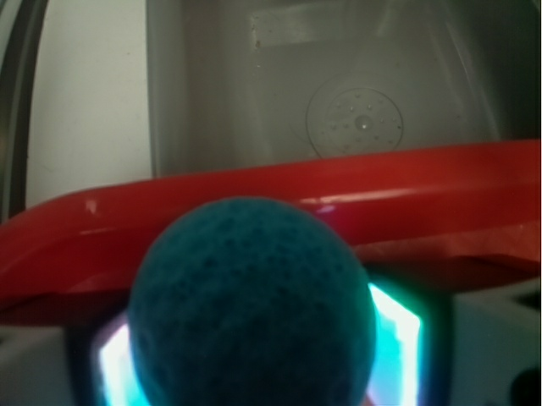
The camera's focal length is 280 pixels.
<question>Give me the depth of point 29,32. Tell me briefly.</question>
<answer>About 87 millimetres from the camera.</answer>
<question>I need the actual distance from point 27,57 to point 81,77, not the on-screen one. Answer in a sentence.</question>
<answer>It comes to 26 millimetres.</answer>
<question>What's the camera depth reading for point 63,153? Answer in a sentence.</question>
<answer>I'd estimate 76 millimetres.</answer>
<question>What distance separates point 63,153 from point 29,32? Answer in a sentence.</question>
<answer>They're about 54 millimetres apart.</answer>
